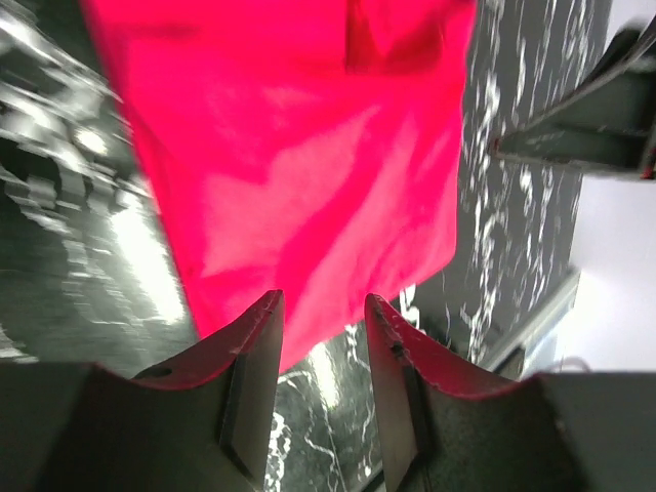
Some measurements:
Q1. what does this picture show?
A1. a gripper's view of a bright pinkish-red cloth lying on a dark marble-patterned surface.

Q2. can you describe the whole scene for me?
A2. a bright pinkish-red piece of fabric lies on a dark, shiny surface with white marble-like veins. two dark gripper fingers point in from the bottom, and another dark angular object sticks in at the upper right. a pale surface shows along the right edge.

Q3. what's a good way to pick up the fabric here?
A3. pinch a loose edge or fold gently between the fingers and lift it slowly.

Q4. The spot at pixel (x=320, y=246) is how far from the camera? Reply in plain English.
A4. Looking through the camera, the spot at pixel (x=320, y=246) is about 26.6cm away.

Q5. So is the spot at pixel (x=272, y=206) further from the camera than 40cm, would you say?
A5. no

